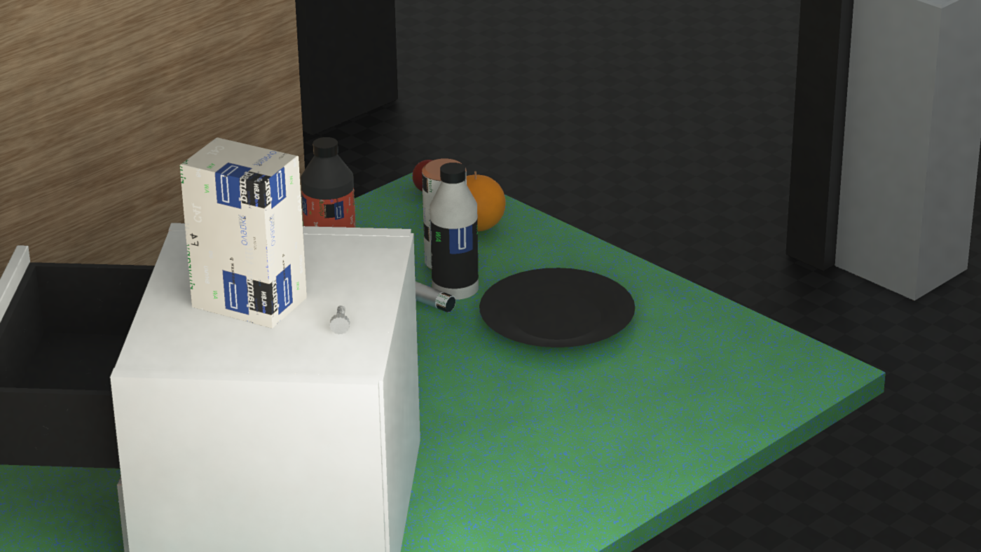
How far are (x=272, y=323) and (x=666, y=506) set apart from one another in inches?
18.62

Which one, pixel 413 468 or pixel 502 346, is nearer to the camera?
pixel 413 468

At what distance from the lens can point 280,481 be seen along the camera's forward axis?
2237 mm

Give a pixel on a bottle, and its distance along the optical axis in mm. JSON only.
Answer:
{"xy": [327, 188], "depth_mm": 2837}

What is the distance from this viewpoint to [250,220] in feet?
7.258

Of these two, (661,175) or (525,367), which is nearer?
(525,367)

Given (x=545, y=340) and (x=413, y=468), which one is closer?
(x=413, y=468)

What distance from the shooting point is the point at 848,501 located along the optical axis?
374.3cm

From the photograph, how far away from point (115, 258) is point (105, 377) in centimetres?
78.4

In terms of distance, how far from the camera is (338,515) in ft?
7.388

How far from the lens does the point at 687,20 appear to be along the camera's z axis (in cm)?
537.6

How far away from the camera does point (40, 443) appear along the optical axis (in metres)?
2.266

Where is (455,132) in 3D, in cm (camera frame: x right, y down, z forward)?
(-7.4, -29.8, 489.3)

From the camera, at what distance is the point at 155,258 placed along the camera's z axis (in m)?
3.227

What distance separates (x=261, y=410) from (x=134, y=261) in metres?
1.051

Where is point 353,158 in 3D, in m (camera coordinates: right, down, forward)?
(-0.280, -0.240, 4.796)

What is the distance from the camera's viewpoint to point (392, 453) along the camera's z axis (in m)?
2.283

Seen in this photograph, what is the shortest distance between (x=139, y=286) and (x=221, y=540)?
0.319 meters
